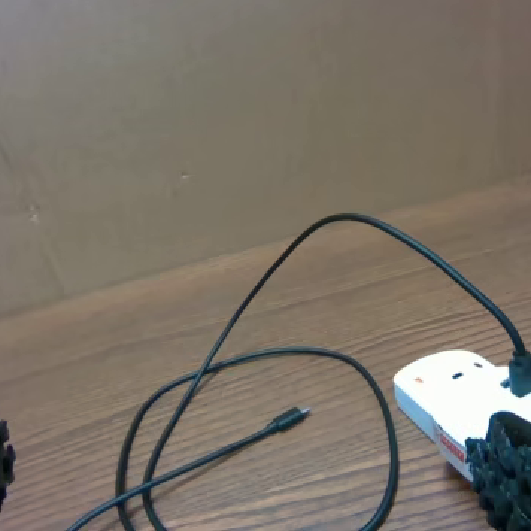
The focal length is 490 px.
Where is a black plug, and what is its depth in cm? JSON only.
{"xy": [521, 367], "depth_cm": 25.9}
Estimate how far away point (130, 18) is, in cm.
52.0
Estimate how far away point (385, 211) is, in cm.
64.4
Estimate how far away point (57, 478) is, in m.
0.35
